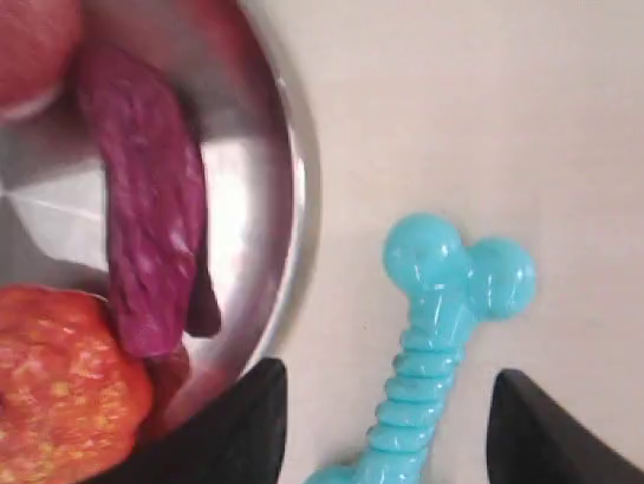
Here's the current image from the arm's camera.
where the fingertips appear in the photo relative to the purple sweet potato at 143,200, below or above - Below.
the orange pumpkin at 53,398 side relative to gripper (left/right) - Left.
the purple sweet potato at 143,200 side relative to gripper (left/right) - Left.
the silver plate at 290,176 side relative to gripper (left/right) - Left.
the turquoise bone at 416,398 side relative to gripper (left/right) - Right.
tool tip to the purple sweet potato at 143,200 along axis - 11.2 cm.
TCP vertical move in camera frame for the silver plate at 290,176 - Up.
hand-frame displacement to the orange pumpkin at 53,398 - 11.2 cm left, 4.2 cm down, 7.4 cm forward.
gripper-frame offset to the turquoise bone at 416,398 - 1.5 cm right, 5.6 cm down, 9.2 cm forward.
